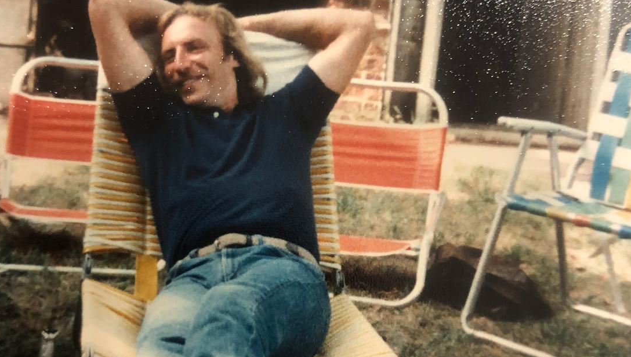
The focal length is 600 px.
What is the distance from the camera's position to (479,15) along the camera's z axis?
169 centimetres

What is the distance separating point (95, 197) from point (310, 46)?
0.65 m

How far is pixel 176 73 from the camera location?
4.69ft

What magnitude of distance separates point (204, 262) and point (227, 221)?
10 cm

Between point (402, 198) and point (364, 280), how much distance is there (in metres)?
0.36

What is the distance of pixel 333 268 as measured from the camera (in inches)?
59.5

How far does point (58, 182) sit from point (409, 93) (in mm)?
1136

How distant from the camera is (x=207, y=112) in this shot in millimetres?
1429

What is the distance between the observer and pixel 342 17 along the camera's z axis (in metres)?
1.51

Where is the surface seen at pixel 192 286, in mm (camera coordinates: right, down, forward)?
(-244, 214, 1184)

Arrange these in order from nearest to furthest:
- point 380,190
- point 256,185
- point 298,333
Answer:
point 298,333 < point 256,185 < point 380,190

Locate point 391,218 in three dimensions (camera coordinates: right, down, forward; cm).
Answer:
(26, 14, 207)

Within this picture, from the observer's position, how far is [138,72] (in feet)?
4.44

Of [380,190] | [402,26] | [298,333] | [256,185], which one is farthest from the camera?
[380,190]

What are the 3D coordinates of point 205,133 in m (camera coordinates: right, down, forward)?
(-0.25, -0.11, 1.39)

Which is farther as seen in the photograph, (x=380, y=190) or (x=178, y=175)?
(x=380, y=190)

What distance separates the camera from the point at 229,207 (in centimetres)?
129

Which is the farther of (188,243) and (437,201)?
(437,201)

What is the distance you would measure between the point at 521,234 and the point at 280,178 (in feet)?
3.34

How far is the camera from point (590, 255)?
6.34 ft

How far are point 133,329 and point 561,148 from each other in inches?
57.4

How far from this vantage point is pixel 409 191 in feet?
6.20

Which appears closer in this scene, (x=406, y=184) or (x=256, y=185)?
(x=256, y=185)
